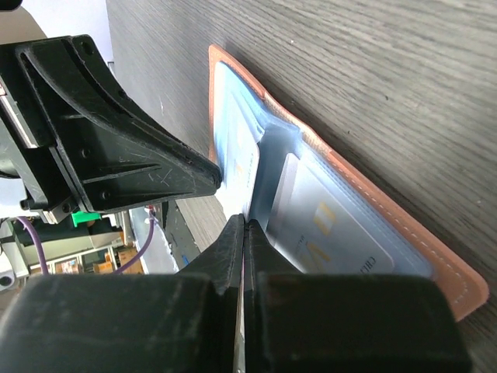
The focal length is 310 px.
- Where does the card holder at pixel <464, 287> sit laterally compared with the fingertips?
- 58 mm to the right
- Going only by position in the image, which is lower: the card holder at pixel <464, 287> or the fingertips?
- the card holder at pixel <464, 287>
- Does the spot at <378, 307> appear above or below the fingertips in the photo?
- below
